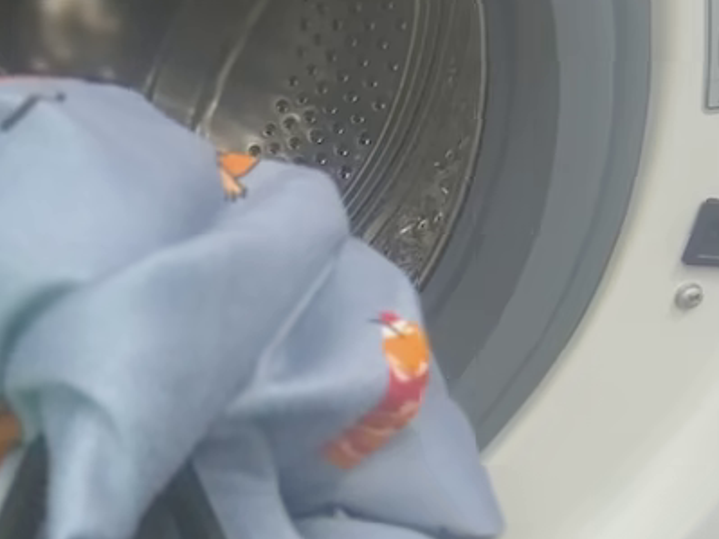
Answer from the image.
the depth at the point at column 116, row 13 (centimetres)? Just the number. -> 57.2
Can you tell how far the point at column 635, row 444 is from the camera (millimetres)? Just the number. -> 345
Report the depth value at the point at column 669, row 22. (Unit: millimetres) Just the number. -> 286
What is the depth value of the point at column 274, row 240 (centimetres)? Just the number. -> 9.9
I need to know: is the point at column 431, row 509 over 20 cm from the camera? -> No
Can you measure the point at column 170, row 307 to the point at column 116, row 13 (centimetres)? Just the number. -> 53.8
